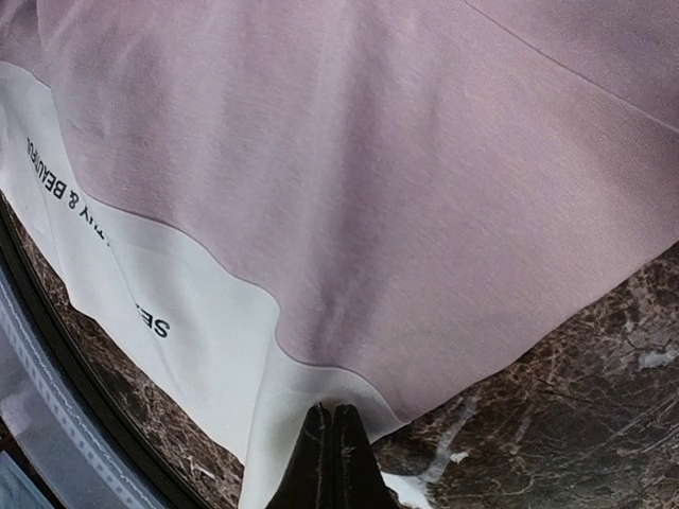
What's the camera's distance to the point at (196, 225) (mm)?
100
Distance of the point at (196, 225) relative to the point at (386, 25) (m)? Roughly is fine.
0.07
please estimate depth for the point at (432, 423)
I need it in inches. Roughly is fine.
3
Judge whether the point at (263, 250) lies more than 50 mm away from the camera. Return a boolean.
true
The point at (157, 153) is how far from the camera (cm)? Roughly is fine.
10
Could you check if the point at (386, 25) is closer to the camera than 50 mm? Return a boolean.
false
